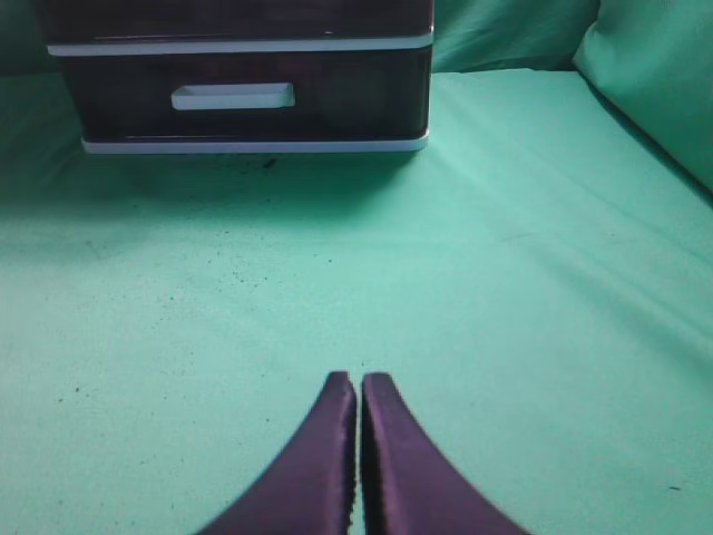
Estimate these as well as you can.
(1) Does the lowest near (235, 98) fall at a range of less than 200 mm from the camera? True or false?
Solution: False
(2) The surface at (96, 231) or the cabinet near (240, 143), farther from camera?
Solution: Comparing the cabinet near (240, 143) and the surface at (96, 231), the more distant object is the cabinet near (240, 143).
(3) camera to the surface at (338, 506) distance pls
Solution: Along the camera's viewing axis, the surface at (338, 506) is 69 mm out.
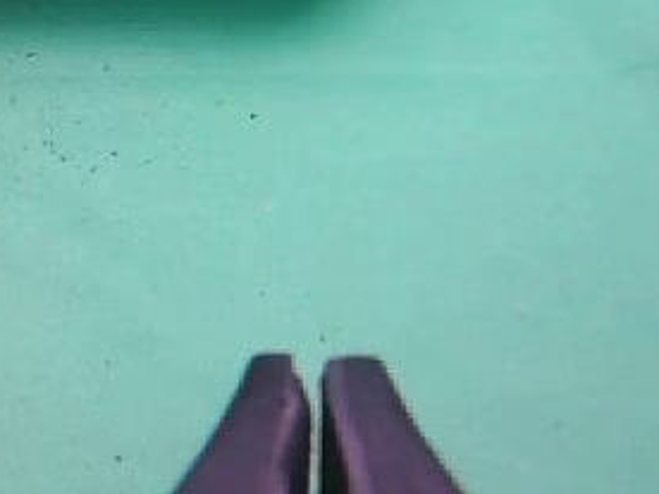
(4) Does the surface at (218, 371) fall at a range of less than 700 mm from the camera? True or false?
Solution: True
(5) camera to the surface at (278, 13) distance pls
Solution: Along the camera's viewing axis, the surface at (278, 13) is 406 mm out.
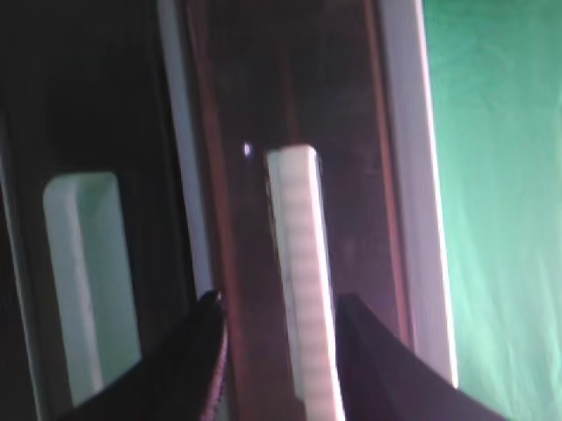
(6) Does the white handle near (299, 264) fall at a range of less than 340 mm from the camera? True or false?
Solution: True
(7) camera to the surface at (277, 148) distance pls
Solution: Along the camera's viewing axis, the surface at (277, 148) is 170 mm out.
